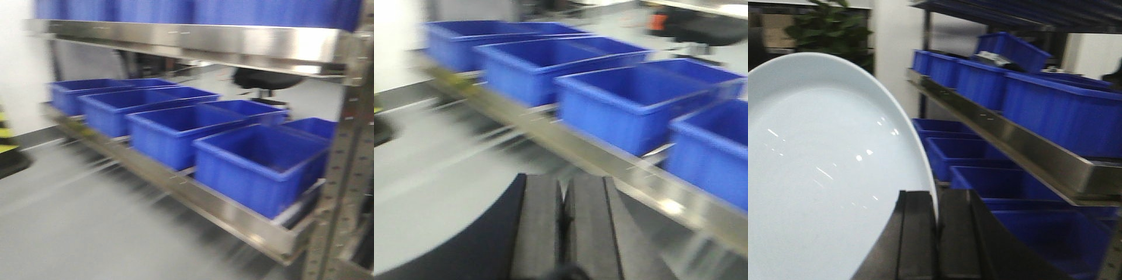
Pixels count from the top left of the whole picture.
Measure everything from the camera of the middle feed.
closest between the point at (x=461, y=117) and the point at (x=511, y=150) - the point at (x=511, y=150)
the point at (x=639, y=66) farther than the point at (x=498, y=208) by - 1.49 m
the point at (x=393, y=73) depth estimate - 1.96 m
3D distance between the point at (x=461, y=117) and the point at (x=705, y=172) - 1.37 m
